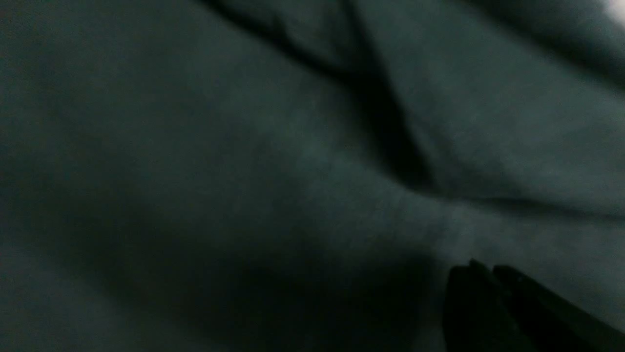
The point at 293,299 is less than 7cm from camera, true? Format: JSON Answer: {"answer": false}
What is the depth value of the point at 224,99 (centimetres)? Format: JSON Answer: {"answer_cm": 15}
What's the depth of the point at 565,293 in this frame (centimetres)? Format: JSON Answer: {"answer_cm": 15}
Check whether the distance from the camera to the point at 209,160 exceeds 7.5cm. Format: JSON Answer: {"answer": true}
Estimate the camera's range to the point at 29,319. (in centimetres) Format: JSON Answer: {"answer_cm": 14}
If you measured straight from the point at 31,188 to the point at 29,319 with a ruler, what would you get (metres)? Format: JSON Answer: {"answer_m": 0.04}
